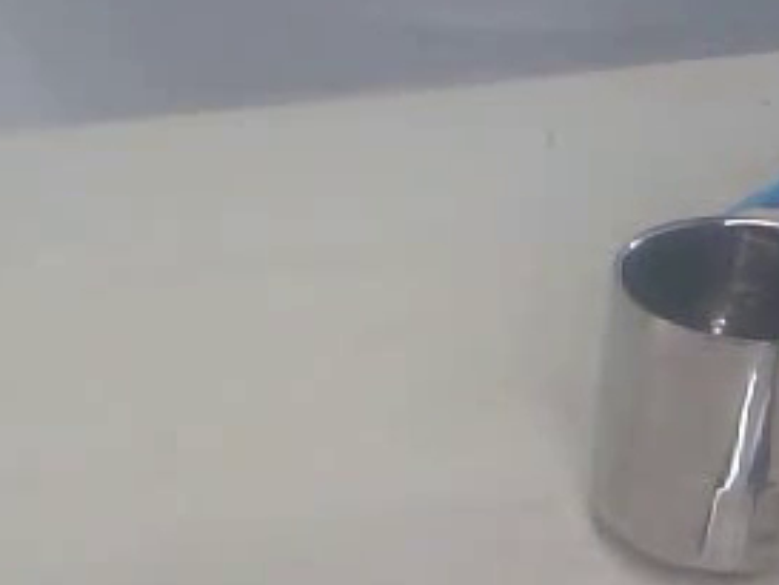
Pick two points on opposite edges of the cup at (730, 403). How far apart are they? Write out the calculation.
Real span ≈ 9.7 cm
Endpoints: (709, 568), (754, 220)
Apparent span = sqrt((754 - 709)^2 + (568 - 220)^2) = 351 px
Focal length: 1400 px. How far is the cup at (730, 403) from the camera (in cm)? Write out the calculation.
Depth = focal length * real span / apparent span = 1400 * 9.7 / 351 = 38.7 cm
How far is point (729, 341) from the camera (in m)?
0.340
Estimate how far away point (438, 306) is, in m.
0.514
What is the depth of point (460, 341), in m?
0.493
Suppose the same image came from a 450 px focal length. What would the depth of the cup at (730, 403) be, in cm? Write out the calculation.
Depth = focal length * real span / apparent span = 450 * 9.7 / 351 = 12.4 cm
